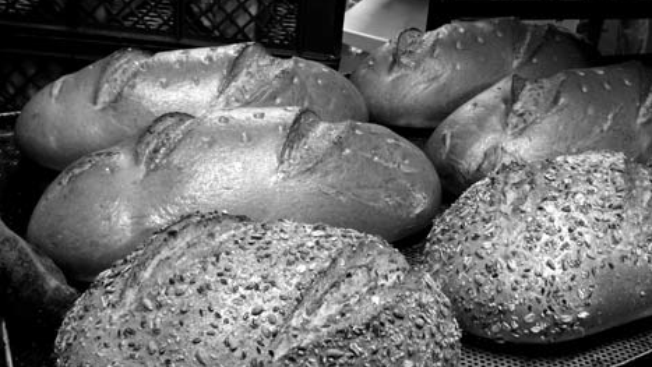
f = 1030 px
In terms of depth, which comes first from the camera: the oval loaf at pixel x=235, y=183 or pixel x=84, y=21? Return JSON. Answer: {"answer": "oval loaf at pixel x=235, y=183"}
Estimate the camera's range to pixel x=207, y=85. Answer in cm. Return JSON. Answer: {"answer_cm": 80.4}
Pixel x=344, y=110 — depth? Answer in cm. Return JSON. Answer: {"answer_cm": 85.9}
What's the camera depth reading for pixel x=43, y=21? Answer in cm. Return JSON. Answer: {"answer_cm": 85.0}
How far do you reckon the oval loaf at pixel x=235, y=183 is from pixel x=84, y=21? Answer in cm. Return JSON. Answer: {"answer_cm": 27.0}
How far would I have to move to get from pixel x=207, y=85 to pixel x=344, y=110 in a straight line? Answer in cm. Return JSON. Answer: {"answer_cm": 11.7}
